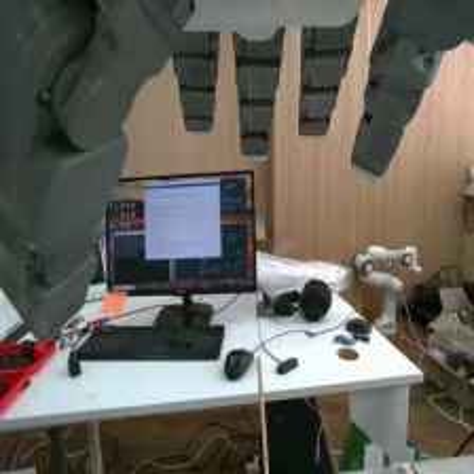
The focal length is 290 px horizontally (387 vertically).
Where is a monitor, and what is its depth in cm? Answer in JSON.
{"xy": [183, 233], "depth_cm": 101.4}
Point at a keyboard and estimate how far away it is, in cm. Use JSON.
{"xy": [151, 341], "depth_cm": 88.2}
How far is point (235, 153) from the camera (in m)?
2.555
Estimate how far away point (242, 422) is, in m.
1.713
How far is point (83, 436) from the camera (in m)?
1.632
